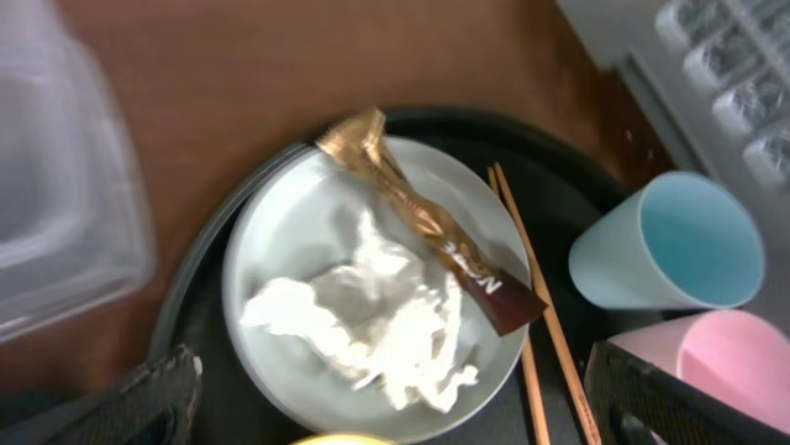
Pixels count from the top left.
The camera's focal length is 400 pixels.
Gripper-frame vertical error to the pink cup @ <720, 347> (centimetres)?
down 9.4 centimetres

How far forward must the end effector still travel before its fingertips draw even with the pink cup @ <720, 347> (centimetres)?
around 10.5 centimetres

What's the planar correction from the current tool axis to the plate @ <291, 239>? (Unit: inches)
left 2.6 inches / down 2.0 inches

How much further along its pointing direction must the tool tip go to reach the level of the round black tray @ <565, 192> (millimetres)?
around 227 millimetres

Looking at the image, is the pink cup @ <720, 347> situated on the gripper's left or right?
right

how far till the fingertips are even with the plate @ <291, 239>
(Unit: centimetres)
around 15.8 centimetres

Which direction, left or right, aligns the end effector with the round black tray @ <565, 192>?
right

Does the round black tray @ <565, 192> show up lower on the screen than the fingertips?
no

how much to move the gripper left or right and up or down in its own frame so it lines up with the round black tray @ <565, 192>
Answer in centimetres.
right 13.6 centimetres / down 4.5 centimetres

